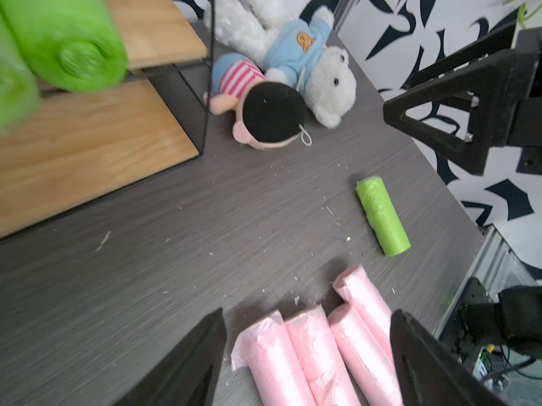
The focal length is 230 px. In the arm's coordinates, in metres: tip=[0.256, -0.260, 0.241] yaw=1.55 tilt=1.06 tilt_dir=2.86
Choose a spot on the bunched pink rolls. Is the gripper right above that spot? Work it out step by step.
Bunched pink rolls: pixel (309, 355)
Going straight down, the gripper lands at: (223, 336)
Offset right in the image: about 0.094 m
Offset up in the image: about -0.017 m
Image right, in the arm's axes = (cos(yaw), sin(yaw)) = (cos(1.55), sin(1.55)) = (0.021, 1.000)
Image up, in the arm's axes = (-sin(yaw), cos(yaw)) = (-1.000, 0.021)
Move = offset right * image right + offset up * image up = 0.094 * (0.021, 1.000) + (-0.017) * (-1.000, 0.021) = (0.019, 0.094) m
Goal = tip + move = (0.256, -0.260) + (0.019, 0.094) = (0.275, -0.166) m
Distance to move = sqrt(0.019^2 + 0.094^2) = 0.096 m
Lined up (within 0.02 m)? 0.096 >= 0.02, so no
